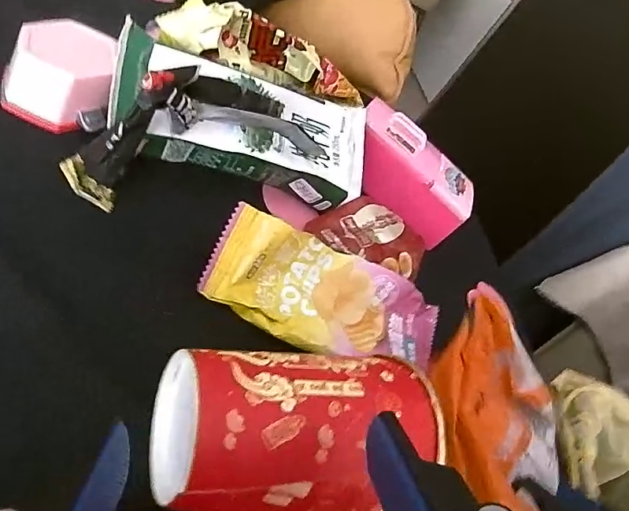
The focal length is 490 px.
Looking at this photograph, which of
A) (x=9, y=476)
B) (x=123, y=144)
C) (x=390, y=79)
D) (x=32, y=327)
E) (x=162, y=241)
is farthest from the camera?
(x=390, y=79)

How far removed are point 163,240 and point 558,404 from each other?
13.50 inches

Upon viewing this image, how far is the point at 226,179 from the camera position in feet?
0.893

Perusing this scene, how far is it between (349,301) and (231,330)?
0.061 m

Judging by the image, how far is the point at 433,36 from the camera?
2.638 metres

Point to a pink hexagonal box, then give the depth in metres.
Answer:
(53,73), 0.198 metres

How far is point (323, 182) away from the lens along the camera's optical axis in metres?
0.282

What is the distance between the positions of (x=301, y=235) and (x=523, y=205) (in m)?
0.482

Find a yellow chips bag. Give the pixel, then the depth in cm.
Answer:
[296,286], 22.0 cm

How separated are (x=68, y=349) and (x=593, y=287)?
2.072ft

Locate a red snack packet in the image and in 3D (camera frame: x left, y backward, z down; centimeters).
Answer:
(368, 231), at (-3.3, -28.8, -1.4)

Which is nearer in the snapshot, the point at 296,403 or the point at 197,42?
the point at 296,403

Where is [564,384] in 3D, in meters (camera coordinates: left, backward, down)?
(-0.236, -0.396, 0.111)

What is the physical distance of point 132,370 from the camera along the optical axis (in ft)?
0.548

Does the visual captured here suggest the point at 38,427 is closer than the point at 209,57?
Yes

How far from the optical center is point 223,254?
203 mm

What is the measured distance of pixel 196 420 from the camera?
4.79 inches

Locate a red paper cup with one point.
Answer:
(290, 436)

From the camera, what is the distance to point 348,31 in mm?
505

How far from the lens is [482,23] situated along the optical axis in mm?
2250

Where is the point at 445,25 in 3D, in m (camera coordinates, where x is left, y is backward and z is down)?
(-0.798, -2.549, -1.351)
